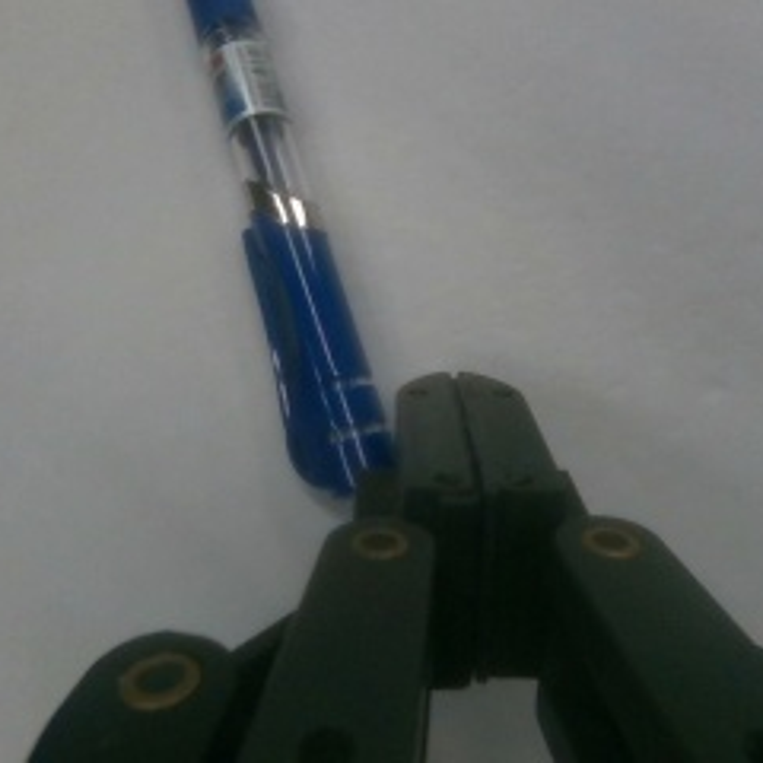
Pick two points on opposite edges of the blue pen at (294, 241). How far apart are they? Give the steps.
Real span ≈ 1.4 cm
Opposite edges: (246, 254), (323, 234)
Apparent span = √((323 - 246)² + (254 - 234)²) = 80 px
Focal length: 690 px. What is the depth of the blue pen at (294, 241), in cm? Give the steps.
Distance = focal length × real span / apparent span = 690 × 1.4 / 80 = 12.1 cm
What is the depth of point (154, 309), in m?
0.125
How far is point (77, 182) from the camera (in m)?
0.131
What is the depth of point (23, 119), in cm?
13.5
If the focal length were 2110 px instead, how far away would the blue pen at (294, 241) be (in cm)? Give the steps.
Distance = focal length × real span / apparent span = 2110 × 1.4 / 80 = 36.9 cm
